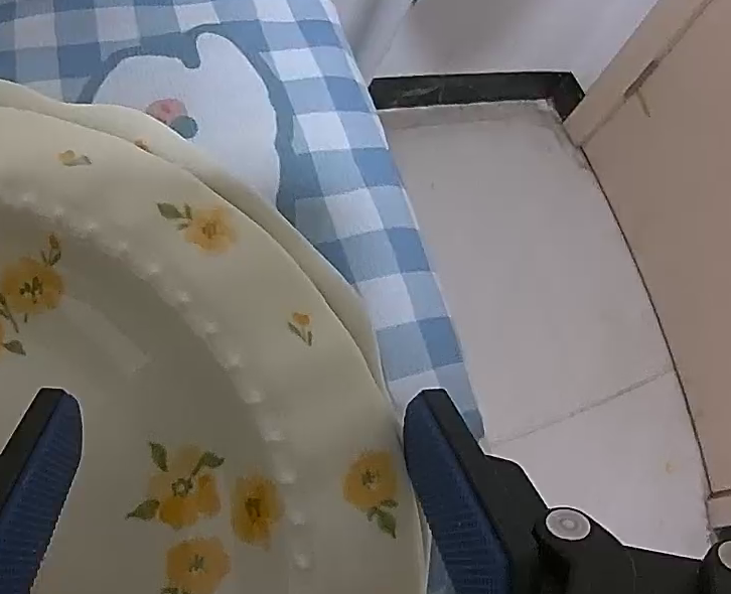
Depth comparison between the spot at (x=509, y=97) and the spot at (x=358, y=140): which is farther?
The spot at (x=509, y=97).
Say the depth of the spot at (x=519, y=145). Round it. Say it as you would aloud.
One hundred twenty-one centimetres.
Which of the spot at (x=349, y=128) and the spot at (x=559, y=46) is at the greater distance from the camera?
The spot at (x=559, y=46).
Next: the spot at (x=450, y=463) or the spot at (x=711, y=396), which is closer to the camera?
The spot at (x=450, y=463).
